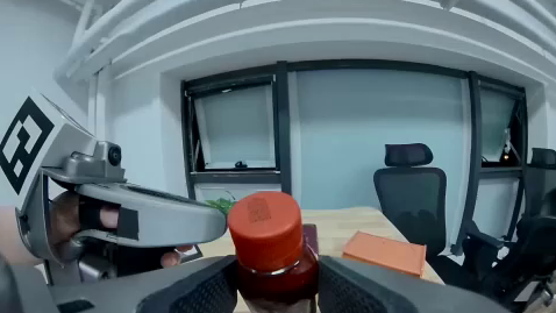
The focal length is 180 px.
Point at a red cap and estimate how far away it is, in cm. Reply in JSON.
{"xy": [264, 220], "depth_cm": 8.5}
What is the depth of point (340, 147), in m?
1.342
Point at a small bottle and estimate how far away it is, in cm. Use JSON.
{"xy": [277, 270], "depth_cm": 8.6}
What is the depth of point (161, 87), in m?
1.199
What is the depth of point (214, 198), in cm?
159.5
